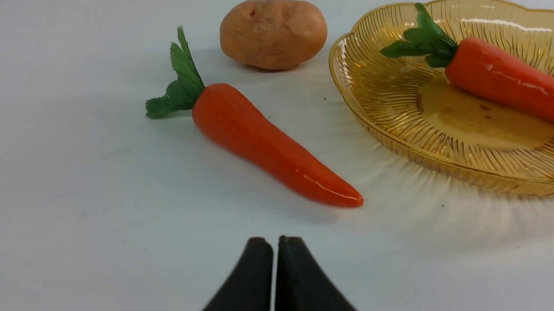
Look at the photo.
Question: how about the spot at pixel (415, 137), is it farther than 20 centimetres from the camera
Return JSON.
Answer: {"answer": true}

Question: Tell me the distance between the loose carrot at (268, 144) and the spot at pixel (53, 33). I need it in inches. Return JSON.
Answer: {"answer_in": 12.0}

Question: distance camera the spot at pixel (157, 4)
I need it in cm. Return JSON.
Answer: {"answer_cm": 51.1}

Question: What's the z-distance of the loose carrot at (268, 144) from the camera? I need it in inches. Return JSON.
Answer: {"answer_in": 11.4}

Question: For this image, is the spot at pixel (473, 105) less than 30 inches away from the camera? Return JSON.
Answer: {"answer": true}

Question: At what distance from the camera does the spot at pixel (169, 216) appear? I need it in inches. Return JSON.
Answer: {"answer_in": 11.0}

